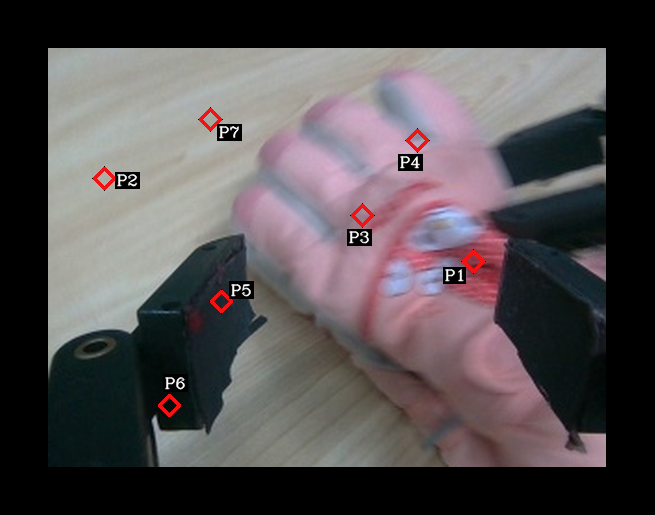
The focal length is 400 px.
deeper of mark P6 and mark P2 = mark P2
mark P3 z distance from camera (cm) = 14.5
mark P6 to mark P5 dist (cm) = 2.1
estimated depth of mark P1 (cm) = 13.5
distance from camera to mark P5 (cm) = 8.3
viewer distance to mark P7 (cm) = 26.5
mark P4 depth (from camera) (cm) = 15.6
